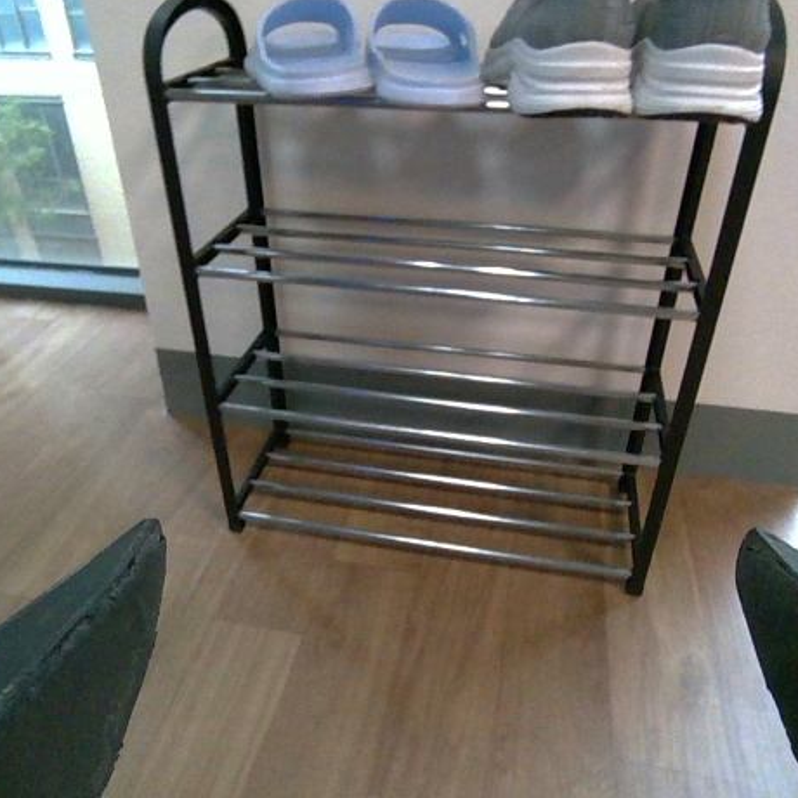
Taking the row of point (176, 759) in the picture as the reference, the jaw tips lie above it.
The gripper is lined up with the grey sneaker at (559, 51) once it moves 0.100m right and 0.036m up.
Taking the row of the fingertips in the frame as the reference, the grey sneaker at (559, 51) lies above it.
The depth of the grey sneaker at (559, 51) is 0.460m.
